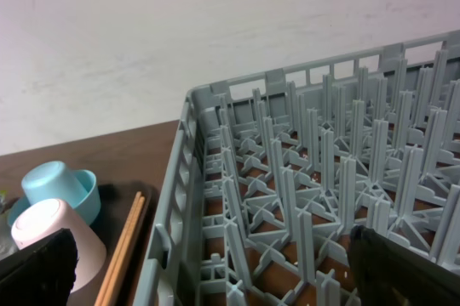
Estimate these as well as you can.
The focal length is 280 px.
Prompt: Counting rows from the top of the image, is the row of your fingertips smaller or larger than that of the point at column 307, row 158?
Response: Larger.

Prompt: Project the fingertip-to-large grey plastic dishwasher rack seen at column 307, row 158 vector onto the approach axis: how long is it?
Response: 27.4 centimeters.

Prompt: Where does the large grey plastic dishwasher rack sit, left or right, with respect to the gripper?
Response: Right.

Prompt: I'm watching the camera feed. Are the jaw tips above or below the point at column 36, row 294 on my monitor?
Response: Above.

